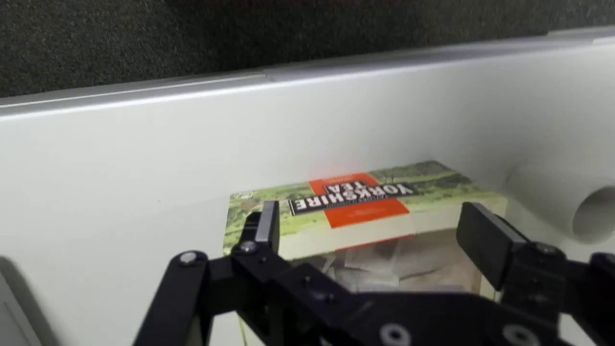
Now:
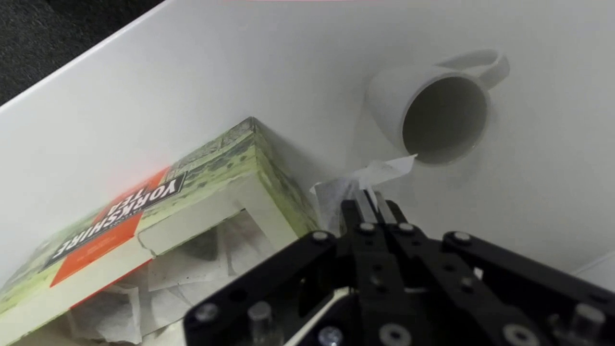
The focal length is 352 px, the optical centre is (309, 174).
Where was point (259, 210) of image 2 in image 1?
hidden
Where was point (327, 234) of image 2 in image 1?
on the gripper
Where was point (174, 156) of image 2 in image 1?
[369, 167]
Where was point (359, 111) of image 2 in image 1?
[501, 186]
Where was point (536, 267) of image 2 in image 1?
on the gripper
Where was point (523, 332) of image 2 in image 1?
on the gripper
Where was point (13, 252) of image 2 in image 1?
[206, 193]
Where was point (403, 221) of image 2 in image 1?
on the gripper
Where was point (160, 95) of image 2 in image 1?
[388, 121]
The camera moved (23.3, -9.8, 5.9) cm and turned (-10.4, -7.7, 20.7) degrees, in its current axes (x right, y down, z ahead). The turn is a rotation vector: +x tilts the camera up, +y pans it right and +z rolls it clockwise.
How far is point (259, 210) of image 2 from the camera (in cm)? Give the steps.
In image 1: hidden, so can't triangulate
Estimated depth ≈ 22.4 cm
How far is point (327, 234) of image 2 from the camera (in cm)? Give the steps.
In image 1: it moves with the camera, so can't triangulate
Estimated depth ≈ 12.1 cm
